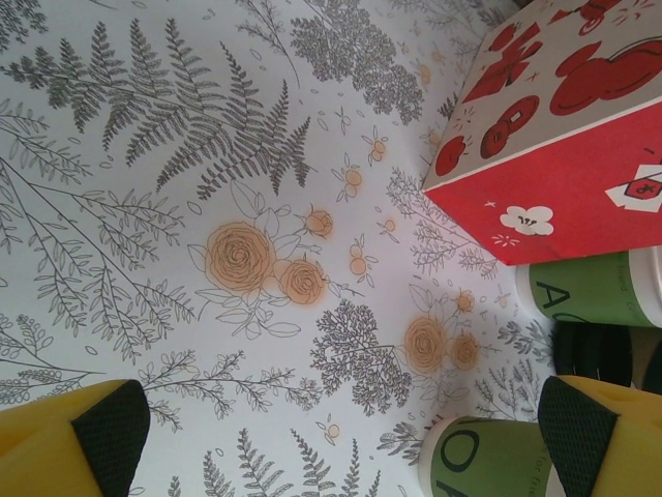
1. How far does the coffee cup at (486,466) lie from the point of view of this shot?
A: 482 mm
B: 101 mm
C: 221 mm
C: 221 mm
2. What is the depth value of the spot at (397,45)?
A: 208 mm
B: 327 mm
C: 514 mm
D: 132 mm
B: 327 mm
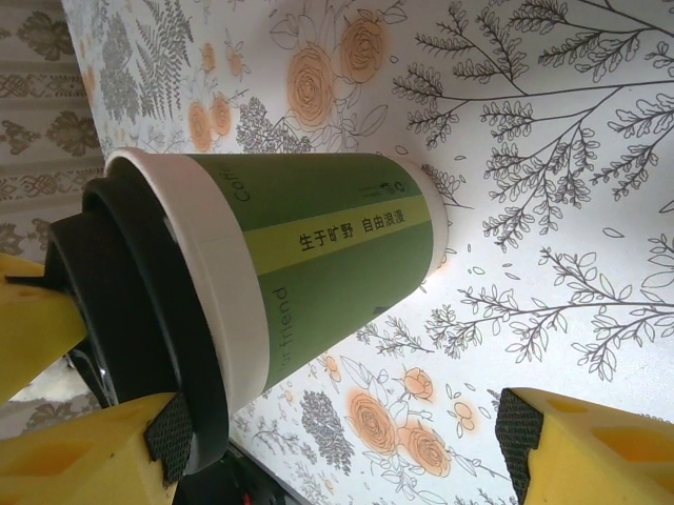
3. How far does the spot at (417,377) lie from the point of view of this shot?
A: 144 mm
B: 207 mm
B: 207 mm
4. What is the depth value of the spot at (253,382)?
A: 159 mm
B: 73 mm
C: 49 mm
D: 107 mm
D: 107 mm
